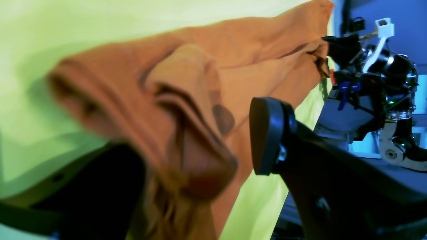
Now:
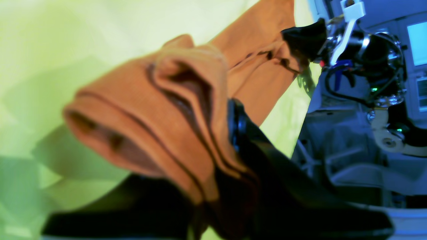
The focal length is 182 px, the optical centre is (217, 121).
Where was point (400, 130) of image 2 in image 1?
[403, 145]
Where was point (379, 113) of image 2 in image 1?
[388, 126]
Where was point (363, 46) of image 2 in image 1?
[388, 62]
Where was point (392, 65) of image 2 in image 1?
[408, 84]
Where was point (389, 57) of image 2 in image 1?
[408, 75]
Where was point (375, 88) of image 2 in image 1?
[392, 102]
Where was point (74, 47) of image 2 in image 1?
out of view
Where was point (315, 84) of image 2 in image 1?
[328, 95]
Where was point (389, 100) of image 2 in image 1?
[400, 115]
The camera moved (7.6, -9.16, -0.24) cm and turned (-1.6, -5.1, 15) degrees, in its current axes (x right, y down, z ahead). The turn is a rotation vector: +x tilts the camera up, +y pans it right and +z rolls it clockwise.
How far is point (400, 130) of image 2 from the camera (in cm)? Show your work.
In image 1: (403, 145)
Lens distortion: small
Corrected for the turn = (403, 145) rotated by (1.6, 5.1, -15) degrees = (439, 86)
Parallax in y = 86 − 130 = -44 px
Pixels from centre = 86 − 121 = -35 px
Depth = (focal length × move down − pixels from centre × move ahead) ÷ parallax = (182 × (-9.16) − (-35) × (-0.24)) ÷ (-44) = (-1667.12 − 8.4) ÷ (-44) = -1675.52 ÷ (-44) = 38.1 cm
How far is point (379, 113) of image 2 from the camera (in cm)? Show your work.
In image 1: (388, 126)
Lens distortion: small
Corrected for the turn = (388, 126) rotated by (1.6, 5.1, -15) degrees = (416, 70)
Parallax in y = 70 − 113 = -43 px
Pixels from centre = 70 − 121 = -51 px
Depth = (focal length × move down − pixels from centre × move ahead) ÷ parallax = (182 × (-9.16) − (-51) × (-0.24)) ÷ (-43) = (-1667.12 − 12.24) ÷ (-43) = -1679.36 ÷ (-43) = 39.1 cm
